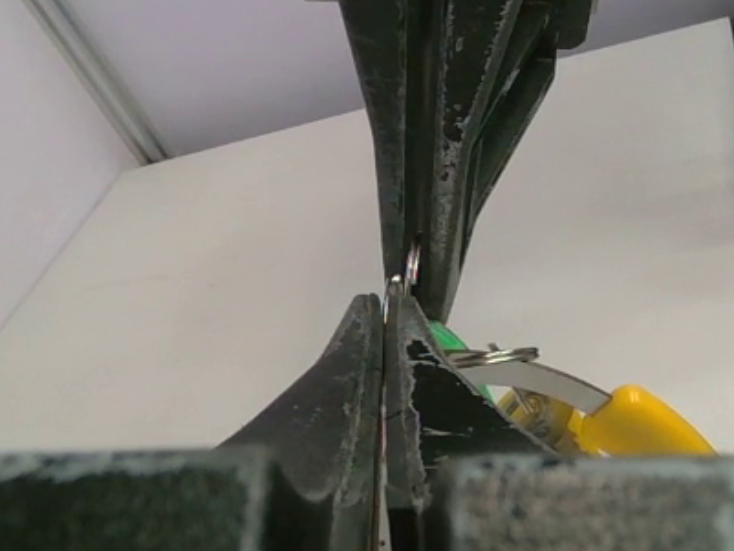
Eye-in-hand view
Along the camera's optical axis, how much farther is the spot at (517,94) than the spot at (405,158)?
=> approx. 3.6 cm
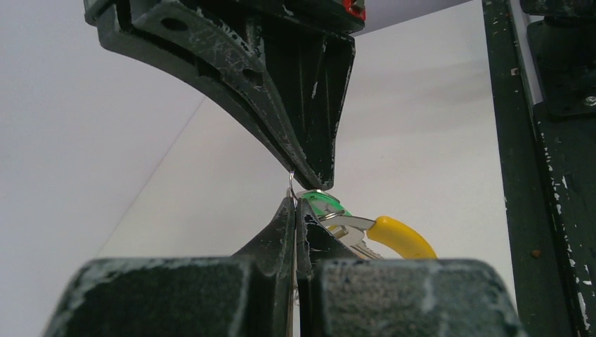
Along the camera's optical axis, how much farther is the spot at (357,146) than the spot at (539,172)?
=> approx. 14.4 cm
